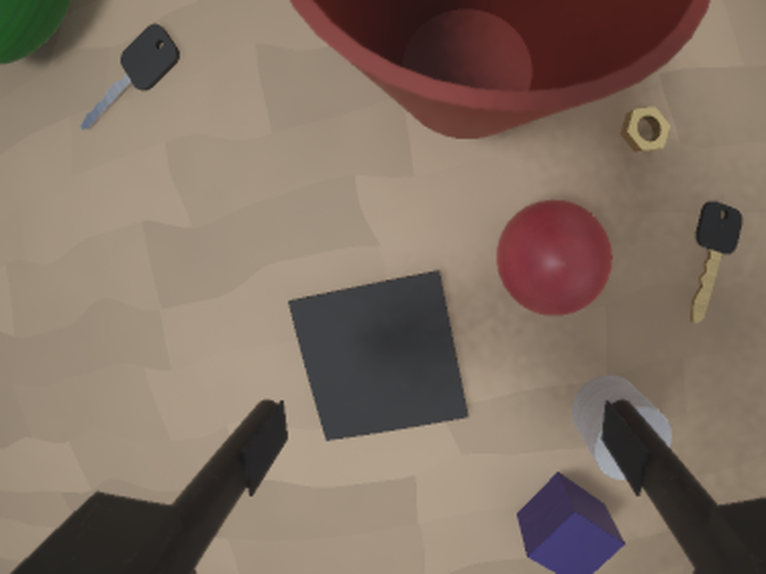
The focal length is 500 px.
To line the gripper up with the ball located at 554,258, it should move three centimetres to the right and four centimetres up.
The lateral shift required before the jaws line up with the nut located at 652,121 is eight centimetres to the right.
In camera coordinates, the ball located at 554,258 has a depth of fifteen centimetres.
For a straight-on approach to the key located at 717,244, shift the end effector eleven centimetres to the right and four centimetres up.
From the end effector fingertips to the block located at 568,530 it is nine centimetres.
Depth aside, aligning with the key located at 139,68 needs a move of thirteen centimetres to the left and twelve centimetres up.
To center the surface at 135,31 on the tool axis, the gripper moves thirteen centimetres to the left and fourteen centimetres up.
